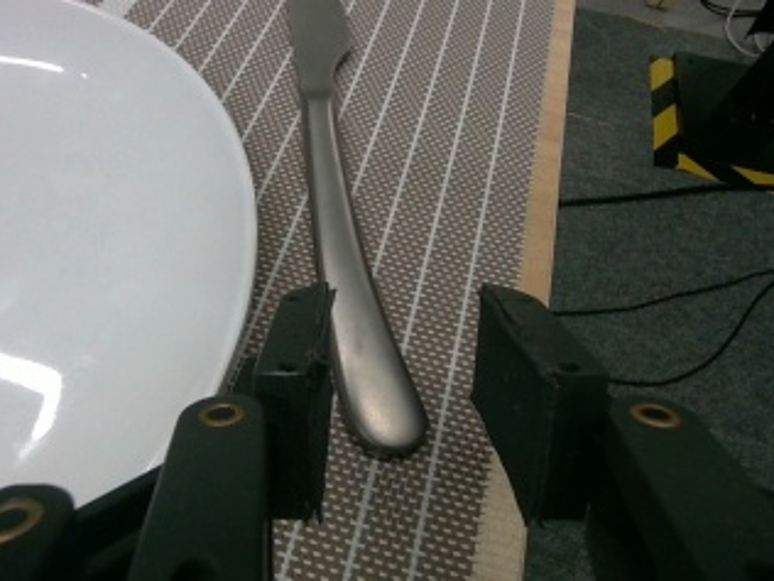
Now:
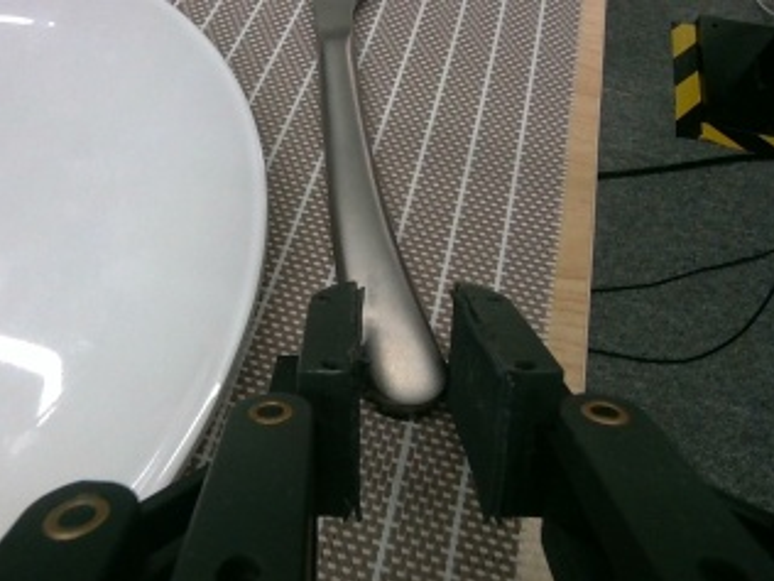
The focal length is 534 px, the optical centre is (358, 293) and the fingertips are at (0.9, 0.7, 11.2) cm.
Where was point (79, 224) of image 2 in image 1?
[83, 247]
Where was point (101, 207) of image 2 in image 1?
[104, 230]
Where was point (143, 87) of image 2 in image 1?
[144, 125]
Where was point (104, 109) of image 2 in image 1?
[108, 143]
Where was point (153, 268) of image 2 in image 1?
[151, 288]
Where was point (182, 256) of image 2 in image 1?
[178, 278]
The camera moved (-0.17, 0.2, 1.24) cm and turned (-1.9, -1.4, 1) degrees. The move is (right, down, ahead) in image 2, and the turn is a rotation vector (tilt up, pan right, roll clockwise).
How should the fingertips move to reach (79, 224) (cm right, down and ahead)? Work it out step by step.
Same point in image 1: (83, 247)
Lens distortion: small
With the camera's turn undone = (83, 247) rotated by (1.9, 1.4, -1) degrees = (98, 234)
Shift in x = 98 - 79 = 19 px
Pixels from centre = 98 - 358 = -260 px
Depth = (focal length · move right - pixels from centre · move ahead) / shift = (534 · (-0.17) - (-260) · 1.24) / 19 = (-90.78 - (-322.4)) / 19 = 231.62 / 19 = 12.2 cm
Right of the camera = (x - centre x) · depth / focal length = (79 - 358) · 12.2 / 534 = -6.4 cm
Down from the camera = (y - centre y) · depth / focal length = (224 - 293) · 12.2 / 534 = -1.6 cm
Offset = (right, down, depth) - fingertips = (-6.4, -1.6, 12.2) - (0.9, 0.7, 11.2) = (-7.3, -2.3, 1.0) cm
Between the fingers? no
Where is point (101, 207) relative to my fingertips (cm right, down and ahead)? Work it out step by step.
Same point in image 1: (104, 230)
Lens distortion: small
With the camera's turn undone = (104, 230) rotated by (1.9, 1.4, -1) degrees = (118, 217)
Shift in x = 118 - 101 = 17 px
Pixels from centre = 118 - 358 = -240 px
Depth = (focal length · move right - pixels from centre · move ahead) / shift = (534 · (-0.17) - (-240) · 1.24) / 17 = (-90.78 - (-297.6)) / 17 = 206.82 / 17 = 12.2 cm
Right of the camera = (x - centre x) · depth / focal length = (101 - 358) · 12.2 / 534 = -5.9 cm
Down from the camera = (y - centre y) · depth / focal length = (207 - 293) · 12.2 / 534 = -2.0 cm
Offset = (right, down, depth) - fingertips = (-5.9, -2.0, 12.2) - (0.9, 0.7, 11.2) = (-6.8, -2.7, 1.0) cm
Between the fingers? no
